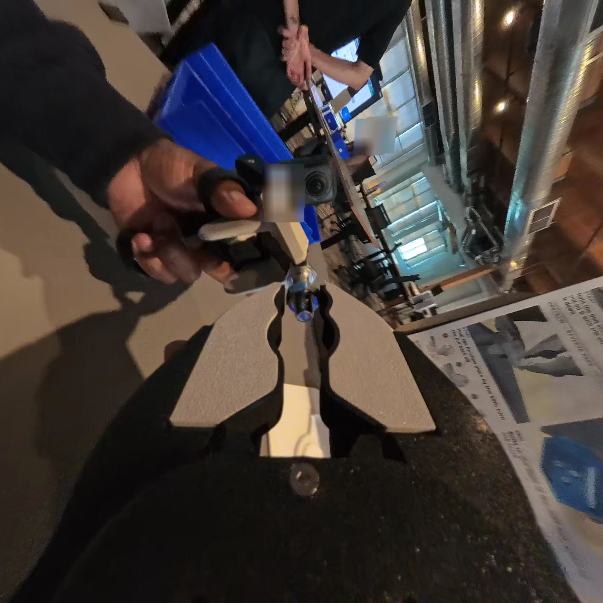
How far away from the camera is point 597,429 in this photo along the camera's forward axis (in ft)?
0.878

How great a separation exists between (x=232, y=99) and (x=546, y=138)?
3.730 metres

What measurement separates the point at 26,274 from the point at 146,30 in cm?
156.6

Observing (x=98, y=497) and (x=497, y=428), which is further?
(x=497, y=428)

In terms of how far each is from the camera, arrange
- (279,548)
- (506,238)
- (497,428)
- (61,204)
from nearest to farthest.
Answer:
(279,548)
(61,204)
(497,428)
(506,238)

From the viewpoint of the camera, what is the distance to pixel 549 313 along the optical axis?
317mm

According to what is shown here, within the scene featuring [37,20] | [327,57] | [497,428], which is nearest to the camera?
[37,20]

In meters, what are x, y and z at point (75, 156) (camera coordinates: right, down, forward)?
(-0.166, -0.106, 0.186)

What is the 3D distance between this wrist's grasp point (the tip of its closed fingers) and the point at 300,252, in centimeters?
1.9

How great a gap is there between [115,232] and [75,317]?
10.0 centimetres

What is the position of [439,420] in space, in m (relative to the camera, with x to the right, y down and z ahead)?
(0.036, 0.031, 0.066)

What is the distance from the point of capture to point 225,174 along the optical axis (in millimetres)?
162

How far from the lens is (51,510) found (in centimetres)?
14.8

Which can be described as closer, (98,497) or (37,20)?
(98,497)

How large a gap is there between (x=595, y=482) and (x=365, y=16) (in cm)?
139.1

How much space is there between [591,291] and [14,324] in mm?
552

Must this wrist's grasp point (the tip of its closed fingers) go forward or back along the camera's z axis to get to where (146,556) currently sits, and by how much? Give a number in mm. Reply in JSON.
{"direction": "back", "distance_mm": 104}

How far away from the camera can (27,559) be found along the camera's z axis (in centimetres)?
13.5

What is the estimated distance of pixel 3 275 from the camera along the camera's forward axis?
0.558 feet

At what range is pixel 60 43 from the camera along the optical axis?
0.174m

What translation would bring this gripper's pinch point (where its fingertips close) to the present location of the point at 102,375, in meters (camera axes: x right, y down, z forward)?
(-0.154, 0.065, 0.051)

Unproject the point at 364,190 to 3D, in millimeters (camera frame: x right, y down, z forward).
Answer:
(1141, -2016, 4606)

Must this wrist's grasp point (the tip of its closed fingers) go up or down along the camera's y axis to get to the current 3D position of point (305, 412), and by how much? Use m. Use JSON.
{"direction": "down", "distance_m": 0.182}

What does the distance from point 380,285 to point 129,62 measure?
381.5cm

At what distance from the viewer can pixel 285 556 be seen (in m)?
0.041

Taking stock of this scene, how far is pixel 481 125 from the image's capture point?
15.225ft
